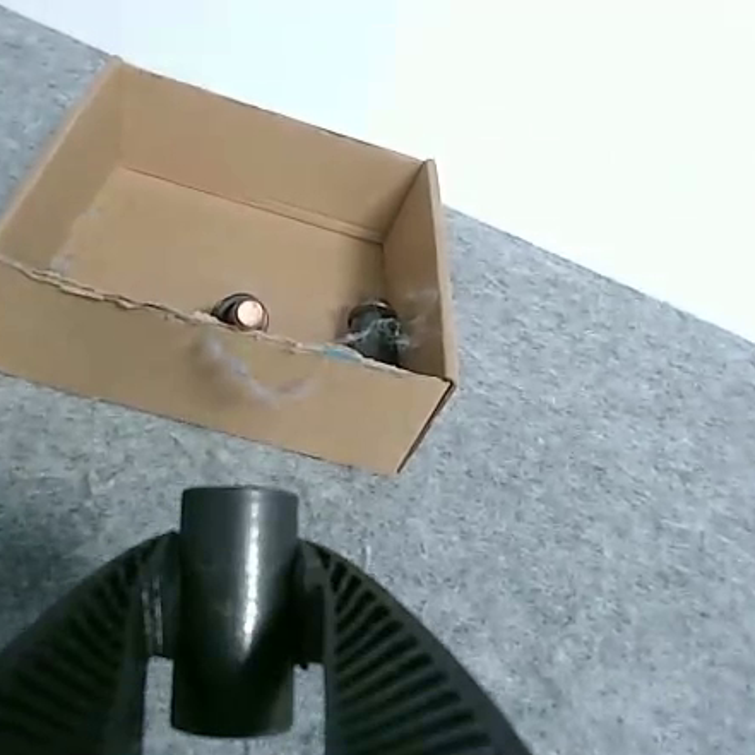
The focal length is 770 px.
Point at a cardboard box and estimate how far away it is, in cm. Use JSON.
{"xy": [173, 197], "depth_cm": 36.1}
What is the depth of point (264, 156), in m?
0.354
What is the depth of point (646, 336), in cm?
40.0
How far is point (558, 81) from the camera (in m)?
0.389
